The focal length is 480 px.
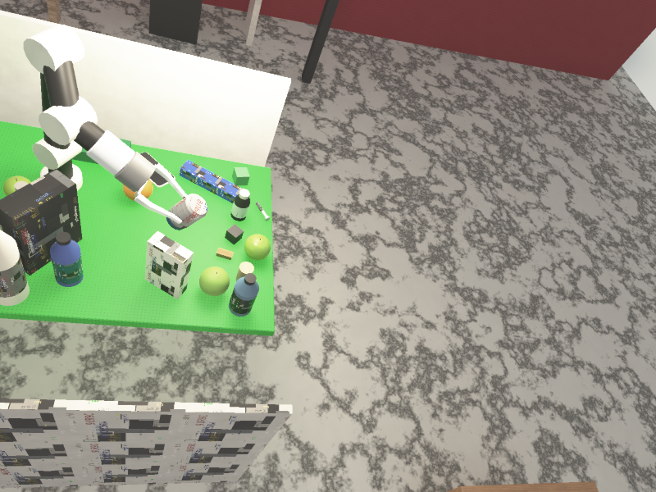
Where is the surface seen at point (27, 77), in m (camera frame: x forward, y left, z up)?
(1.502, 0.936, 0.525)

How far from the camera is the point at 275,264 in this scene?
2231 millimetres

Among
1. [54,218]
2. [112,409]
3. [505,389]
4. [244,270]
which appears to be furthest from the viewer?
[505,389]

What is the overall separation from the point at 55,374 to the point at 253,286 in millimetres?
922

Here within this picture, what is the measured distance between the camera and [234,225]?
1.45 m

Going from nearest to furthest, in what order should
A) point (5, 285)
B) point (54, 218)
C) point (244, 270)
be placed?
point (5, 285) → point (54, 218) → point (244, 270)

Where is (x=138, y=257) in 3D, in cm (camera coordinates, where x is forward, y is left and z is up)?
(132.7, 52.0, -3.0)

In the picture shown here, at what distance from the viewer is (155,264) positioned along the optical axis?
121.7 centimetres

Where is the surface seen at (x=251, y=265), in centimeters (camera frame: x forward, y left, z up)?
(135.6, 21.6, -5.4)

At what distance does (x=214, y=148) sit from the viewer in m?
1.80

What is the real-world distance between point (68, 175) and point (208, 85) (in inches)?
20.61

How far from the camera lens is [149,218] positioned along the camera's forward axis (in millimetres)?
1412

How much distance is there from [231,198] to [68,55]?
60.7 centimetres

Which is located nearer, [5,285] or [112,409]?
[112,409]

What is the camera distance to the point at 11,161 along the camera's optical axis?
1375 mm

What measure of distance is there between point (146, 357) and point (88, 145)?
0.96 m

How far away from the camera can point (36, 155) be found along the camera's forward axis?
1.27 metres

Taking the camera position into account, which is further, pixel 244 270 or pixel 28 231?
pixel 244 270

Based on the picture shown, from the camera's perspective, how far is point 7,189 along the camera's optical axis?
49.74 inches

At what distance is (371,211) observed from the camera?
2.65 metres

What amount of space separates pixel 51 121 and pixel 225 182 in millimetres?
571

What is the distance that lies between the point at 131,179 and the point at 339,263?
135.0cm

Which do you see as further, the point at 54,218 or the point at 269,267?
the point at 269,267
